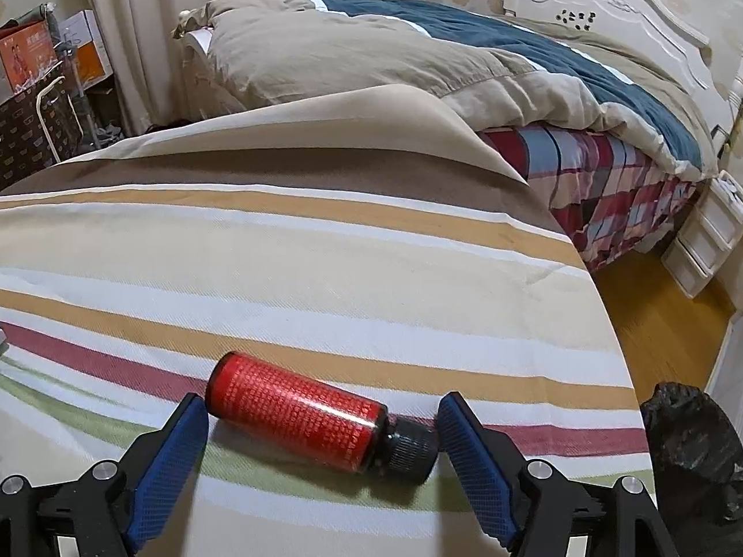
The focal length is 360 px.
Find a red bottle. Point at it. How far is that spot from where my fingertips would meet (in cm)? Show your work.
Where the fingertips would meet: pixel (326, 404), depth ≈ 12.9 cm
Red bottle: pixel (343, 429), depth ≈ 9.3 cm
Forward = object depth - fingertip depth = 9.3 - 12.9 = -3.6 cm
Right of the fingertips ≈ 0.4 cm
Down from the fingertips ≈ -0.3 cm
Distance = sqrt(forward^2 + right^2 + down^2) = sqrt((-3.6)^2 + 0.4^2 + (-0.3)^2) = 3.6 cm
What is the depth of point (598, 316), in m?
0.141
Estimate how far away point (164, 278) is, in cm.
15.1
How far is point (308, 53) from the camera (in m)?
0.283
